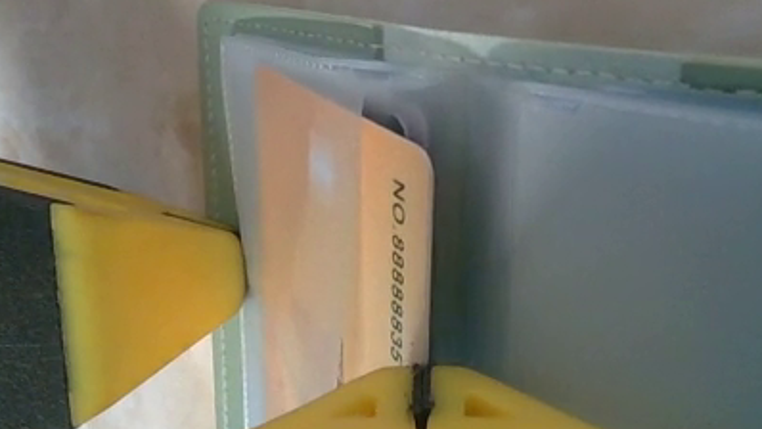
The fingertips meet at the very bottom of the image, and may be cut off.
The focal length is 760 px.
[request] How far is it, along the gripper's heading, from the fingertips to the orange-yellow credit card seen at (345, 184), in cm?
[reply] 3.2 cm
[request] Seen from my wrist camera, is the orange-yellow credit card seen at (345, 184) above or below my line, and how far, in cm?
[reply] up 1.3 cm
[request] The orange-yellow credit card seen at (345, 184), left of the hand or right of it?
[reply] left
